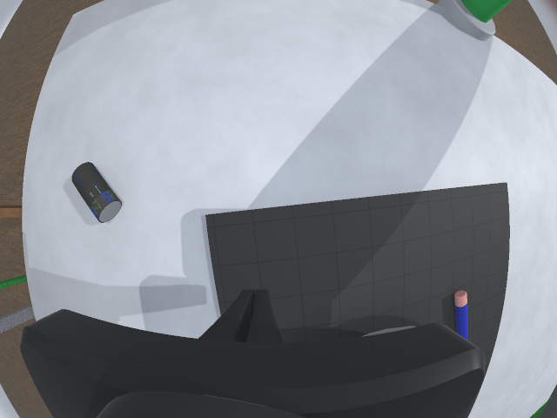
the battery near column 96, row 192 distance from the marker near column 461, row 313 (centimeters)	34.3
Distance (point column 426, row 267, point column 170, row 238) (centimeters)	21.9
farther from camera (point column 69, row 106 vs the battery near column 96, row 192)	point column 69, row 106
